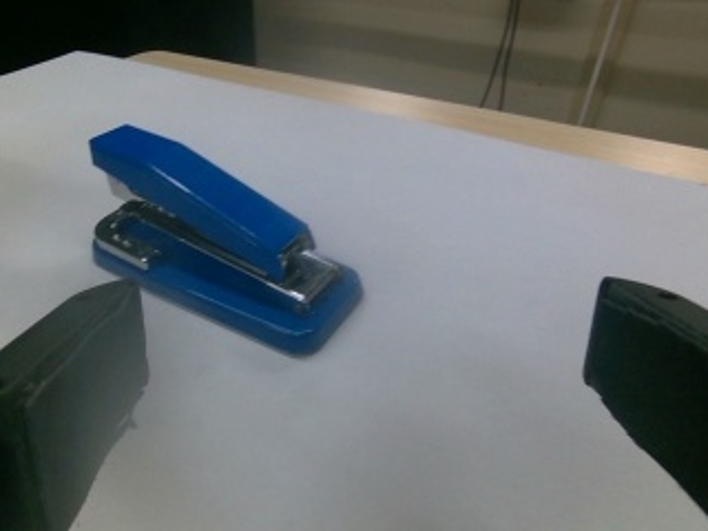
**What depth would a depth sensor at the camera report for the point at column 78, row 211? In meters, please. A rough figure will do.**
0.27 m.

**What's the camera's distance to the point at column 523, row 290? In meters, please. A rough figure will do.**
0.22 m.

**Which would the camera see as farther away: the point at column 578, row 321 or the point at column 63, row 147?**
The point at column 63, row 147.

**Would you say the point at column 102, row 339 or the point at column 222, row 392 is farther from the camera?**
The point at column 222, row 392.

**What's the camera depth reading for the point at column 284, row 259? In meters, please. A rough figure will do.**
0.18 m.

